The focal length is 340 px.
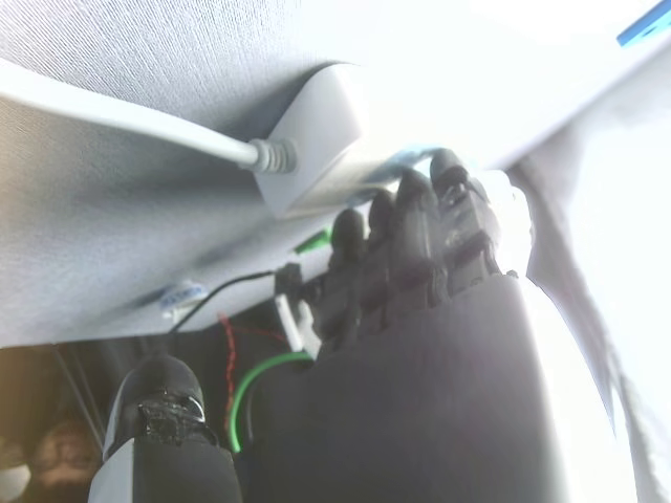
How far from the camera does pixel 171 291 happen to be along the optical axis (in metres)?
0.303

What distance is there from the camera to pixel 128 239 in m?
0.183

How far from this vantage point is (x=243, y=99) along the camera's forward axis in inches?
4.89

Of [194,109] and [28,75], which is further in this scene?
[194,109]

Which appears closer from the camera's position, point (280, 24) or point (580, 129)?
point (280, 24)

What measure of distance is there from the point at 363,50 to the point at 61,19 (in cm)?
9.3

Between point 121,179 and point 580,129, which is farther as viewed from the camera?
point 580,129

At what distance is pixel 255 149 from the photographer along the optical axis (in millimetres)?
132

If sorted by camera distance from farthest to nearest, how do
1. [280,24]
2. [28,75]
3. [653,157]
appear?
[653,157]
[280,24]
[28,75]

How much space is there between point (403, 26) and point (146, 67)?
89 millimetres

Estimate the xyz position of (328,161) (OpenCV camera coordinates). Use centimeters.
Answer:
(-1.2, -4.0, 13.1)

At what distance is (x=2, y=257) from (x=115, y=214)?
0.152 feet

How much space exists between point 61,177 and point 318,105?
0.302 feet

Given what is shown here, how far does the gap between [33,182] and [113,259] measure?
0.095 m

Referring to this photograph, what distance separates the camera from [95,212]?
145 mm

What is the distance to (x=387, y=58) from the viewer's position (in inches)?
5.62

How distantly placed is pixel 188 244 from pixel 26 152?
136mm

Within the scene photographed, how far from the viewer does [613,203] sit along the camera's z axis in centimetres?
50.3

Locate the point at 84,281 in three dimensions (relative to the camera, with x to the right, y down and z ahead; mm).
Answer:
(-164, 8, 204)

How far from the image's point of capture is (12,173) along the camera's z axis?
10.3cm

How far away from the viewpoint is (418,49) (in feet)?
0.484

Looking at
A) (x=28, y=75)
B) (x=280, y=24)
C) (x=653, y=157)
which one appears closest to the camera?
(x=28, y=75)

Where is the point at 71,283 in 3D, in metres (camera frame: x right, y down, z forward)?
(-0.167, 0.009, 0.199)
